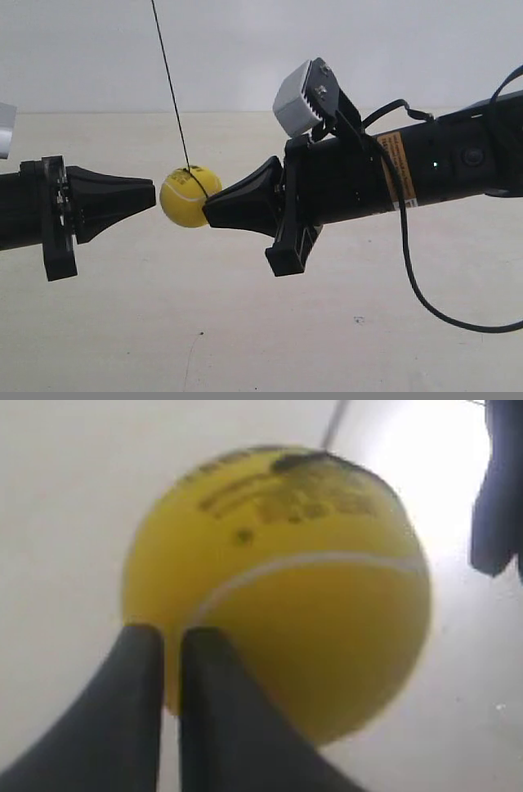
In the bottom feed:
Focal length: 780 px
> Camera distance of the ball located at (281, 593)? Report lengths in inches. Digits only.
5
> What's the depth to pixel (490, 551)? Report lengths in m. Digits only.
0.20
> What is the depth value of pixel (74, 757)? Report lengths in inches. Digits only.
3
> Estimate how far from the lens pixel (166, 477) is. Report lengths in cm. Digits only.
54
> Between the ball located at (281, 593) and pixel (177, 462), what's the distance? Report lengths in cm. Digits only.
45
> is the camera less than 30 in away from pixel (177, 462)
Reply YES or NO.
YES
